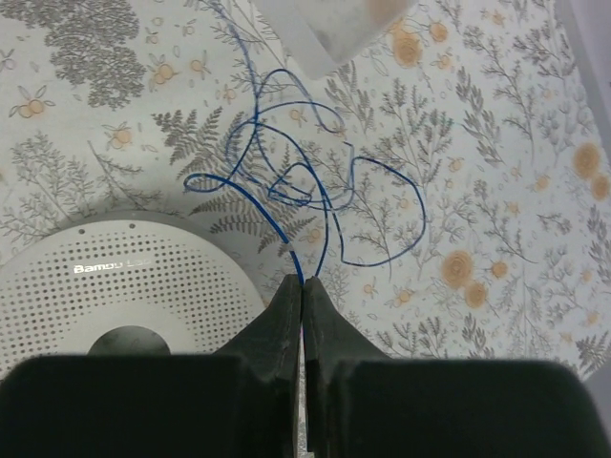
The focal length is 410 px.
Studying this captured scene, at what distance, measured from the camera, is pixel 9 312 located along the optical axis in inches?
9.96

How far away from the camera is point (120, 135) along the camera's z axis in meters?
0.319

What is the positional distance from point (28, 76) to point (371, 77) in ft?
0.896

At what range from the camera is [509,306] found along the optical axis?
0.462 meters

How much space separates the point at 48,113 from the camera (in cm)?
30.2

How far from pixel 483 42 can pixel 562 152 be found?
0.513ft

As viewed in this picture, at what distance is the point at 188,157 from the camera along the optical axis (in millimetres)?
336

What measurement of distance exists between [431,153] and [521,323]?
9.17 inches

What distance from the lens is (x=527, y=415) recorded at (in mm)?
30

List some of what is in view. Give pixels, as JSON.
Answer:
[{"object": "darker blue cable", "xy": [307, 190]}]

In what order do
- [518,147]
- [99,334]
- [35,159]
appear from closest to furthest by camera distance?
[99,334] < [35,159] < [518,147]

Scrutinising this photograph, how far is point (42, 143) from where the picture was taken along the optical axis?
11.95 inches

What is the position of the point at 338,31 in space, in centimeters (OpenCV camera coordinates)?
(2.9, -17.2, 35.9)

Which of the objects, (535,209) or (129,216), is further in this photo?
(535,209)

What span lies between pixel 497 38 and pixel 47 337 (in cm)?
46.5

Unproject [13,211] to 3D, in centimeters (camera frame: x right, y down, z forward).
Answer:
(-21.7, -1.3, 30.4)

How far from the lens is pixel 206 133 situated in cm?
33.8

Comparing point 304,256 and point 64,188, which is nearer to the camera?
point 64,188
